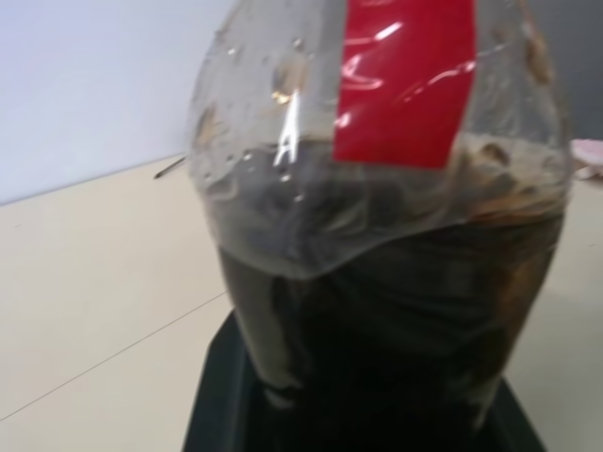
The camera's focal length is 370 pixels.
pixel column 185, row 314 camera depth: 9.5 inches
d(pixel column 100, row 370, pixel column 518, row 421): 8.4 inches
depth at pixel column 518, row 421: 2.5 inches
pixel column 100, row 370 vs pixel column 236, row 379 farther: pixel column 100, row 370
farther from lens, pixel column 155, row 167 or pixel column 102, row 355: pixel column 155, row 167
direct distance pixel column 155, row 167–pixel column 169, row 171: 1.8 inches
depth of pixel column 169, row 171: 20.8 inches
